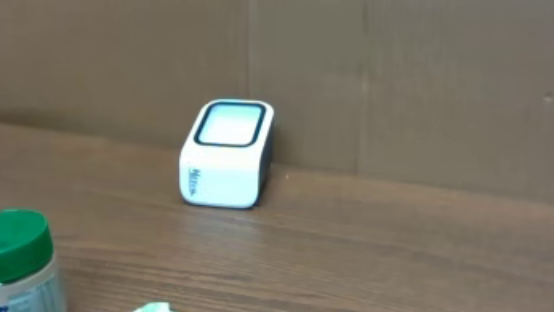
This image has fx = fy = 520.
1. Which one is more in the foreground, the surface at (431, 186) or the surface at (34, 111)?
The surface at (431, 186)
2. Which one is more in the foreground, the surface at (399, 207) or the surface at (122, 143)?
The surface at (399, 207)
3. Which one is more in the foreground, the surface at (114, 160) or the surface at (60, 237)?
The surface at (60, 237)
4. I want to know how far the surface at (128, 95) is from the camera.
About 30.0 inches
5. Next, the distance between the surface at (431, 186) and the surface at (60, 237).
About 16.7 inches
6. How far apart, point to point, are the surface at (122, 143) and the surface at (399, 207)?
About 16.8 inches
